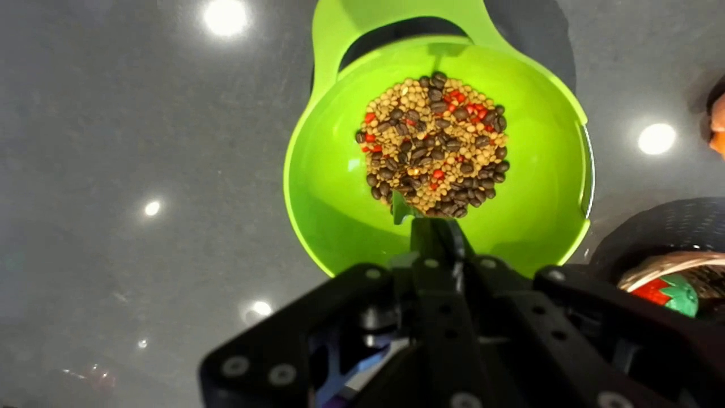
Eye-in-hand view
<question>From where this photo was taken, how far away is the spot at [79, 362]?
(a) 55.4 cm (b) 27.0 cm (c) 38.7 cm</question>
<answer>(a)</answer>
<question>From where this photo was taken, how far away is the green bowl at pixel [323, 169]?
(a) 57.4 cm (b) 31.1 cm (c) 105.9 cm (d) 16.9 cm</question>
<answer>(b)</answer>
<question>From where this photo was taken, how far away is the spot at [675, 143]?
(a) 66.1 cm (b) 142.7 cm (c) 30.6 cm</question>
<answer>(c)</answer>
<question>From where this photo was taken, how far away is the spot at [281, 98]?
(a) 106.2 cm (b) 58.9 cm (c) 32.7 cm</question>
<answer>(c)</answer>
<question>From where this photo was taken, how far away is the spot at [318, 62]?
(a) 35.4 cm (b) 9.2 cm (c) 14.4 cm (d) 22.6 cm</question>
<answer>(d)</answer>
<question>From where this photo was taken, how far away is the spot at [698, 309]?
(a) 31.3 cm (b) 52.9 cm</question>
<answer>(a)</answer>
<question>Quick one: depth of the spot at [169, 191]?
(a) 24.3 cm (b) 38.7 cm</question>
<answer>(b)</answer>
